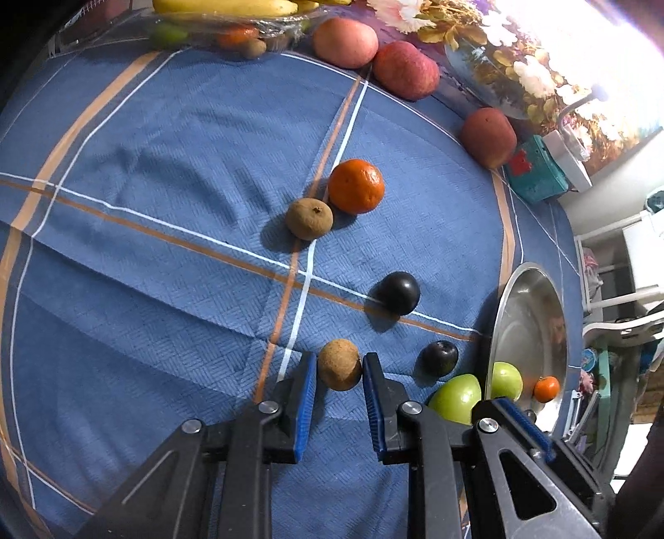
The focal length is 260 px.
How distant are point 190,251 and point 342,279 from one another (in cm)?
9.1

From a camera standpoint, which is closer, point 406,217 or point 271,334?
point 271,334

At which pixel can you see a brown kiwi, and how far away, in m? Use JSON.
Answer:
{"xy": [339, 363], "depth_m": 0.118}

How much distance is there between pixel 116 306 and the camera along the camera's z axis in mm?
101

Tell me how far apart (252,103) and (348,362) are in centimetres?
19.6

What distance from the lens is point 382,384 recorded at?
92 mm

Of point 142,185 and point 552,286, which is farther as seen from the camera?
point 552,286

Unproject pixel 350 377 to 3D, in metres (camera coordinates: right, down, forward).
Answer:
(0.007, 0.041, 0.118)

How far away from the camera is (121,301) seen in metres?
0.10

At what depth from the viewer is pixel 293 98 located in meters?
0.17

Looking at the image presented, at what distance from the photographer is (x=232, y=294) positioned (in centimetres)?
12.9

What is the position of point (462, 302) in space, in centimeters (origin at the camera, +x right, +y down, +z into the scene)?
(10.4, 0.9, 19.3)

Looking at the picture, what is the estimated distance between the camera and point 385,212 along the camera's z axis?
177mm

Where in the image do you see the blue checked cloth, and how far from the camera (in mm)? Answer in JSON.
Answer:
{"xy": [166, 166], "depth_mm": 120}

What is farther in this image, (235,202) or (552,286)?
(552,286)

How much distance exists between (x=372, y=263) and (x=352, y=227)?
0.090ft

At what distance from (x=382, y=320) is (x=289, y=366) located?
2.58 inches

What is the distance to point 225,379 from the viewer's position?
0.393 feet

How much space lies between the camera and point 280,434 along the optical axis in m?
0.07
